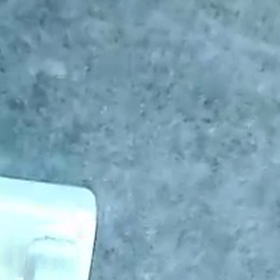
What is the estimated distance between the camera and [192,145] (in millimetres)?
162

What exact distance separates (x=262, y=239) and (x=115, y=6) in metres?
0.07

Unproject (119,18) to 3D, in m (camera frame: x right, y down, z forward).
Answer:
(-0.005, -0.030, 0.154)

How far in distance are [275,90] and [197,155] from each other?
0.03 m

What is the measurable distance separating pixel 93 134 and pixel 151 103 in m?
0.02

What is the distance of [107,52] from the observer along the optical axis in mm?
156

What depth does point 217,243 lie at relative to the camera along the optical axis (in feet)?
0.55

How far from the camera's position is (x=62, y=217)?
0.15 m

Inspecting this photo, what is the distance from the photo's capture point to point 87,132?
0.16 metres

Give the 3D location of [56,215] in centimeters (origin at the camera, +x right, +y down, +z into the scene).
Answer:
(-2.1, 1.9, 14.6)

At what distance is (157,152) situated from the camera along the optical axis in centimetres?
16.2

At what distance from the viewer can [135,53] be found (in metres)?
0.16

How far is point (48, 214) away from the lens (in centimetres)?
14.6

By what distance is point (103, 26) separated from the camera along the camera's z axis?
15.5cm

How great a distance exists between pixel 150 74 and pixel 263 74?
1.15 inches

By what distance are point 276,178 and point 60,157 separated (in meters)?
0.06

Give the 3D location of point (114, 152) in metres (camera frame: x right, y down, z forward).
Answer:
(-0.007, 0.003, 0.162)

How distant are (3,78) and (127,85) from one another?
3.3 centimetres
